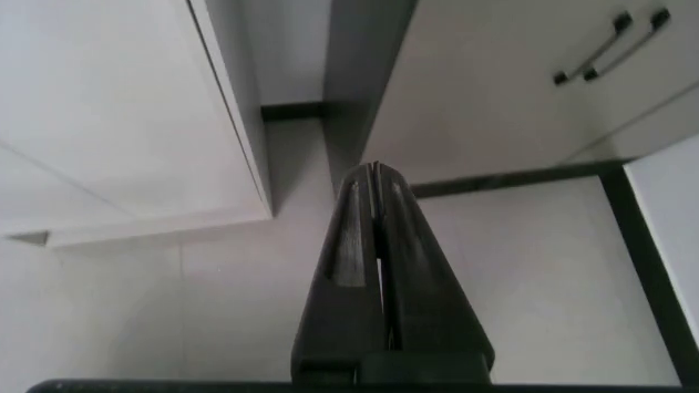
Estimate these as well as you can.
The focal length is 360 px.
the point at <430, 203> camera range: 1.150 m
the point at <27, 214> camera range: 0.754 m
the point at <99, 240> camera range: 0.980 m
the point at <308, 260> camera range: 1.038 m
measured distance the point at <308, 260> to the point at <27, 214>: 0.649 m
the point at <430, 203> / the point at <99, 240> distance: 0.963 m
